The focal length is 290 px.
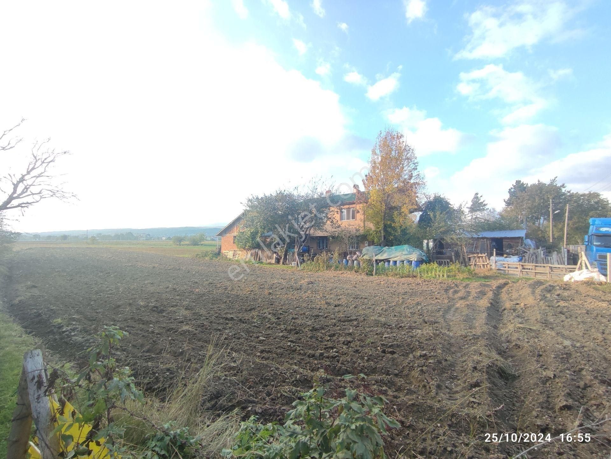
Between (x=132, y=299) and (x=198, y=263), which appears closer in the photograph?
(x=132, y=299)

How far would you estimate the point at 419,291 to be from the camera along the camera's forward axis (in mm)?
11586

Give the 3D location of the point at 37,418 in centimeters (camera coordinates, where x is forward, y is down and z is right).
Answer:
(155, 101, -144)

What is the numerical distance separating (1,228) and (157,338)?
19349 millimetres

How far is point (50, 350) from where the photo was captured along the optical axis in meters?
5.30

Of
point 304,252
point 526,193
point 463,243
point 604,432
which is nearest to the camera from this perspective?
point 604,432

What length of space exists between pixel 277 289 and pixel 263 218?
476 inches

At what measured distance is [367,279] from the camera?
15.3m

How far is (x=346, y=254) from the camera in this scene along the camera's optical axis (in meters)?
23.0

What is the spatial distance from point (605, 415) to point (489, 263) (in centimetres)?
1773

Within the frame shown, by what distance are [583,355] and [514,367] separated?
4.51ft

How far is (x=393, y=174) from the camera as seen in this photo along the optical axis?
21.9 m

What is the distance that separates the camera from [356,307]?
8.71 meters

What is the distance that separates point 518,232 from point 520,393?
31.1m

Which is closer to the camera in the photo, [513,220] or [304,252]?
[304,252]

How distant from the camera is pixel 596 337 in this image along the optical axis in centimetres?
589

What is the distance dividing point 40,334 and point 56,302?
135 inches

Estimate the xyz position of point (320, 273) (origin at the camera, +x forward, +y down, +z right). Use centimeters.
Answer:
(1867, 282, 100)

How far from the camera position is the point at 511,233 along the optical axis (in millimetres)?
29016

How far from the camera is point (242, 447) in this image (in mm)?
2324

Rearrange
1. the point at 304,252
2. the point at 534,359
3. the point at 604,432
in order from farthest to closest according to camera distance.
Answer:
the point at 304,252 > the point at 534,359 > the point at 604,432

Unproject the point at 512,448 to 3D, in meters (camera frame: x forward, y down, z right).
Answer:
(2.82, 2.14, 2.02)

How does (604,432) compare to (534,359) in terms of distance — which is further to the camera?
(534,359)
